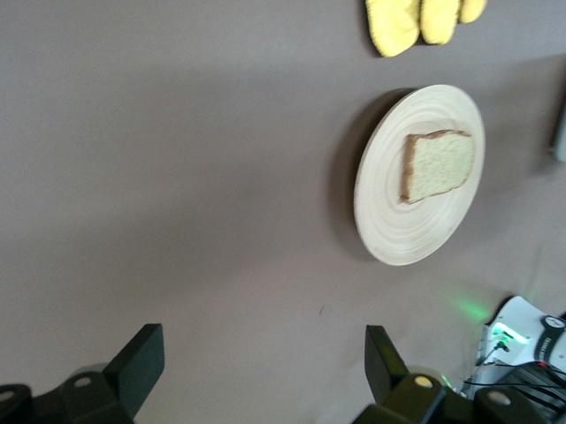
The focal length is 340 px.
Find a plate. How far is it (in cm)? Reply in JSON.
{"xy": [400, 231], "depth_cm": 59.9}
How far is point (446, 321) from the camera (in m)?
0.842
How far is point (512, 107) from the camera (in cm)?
69.6
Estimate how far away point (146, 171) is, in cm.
37.8
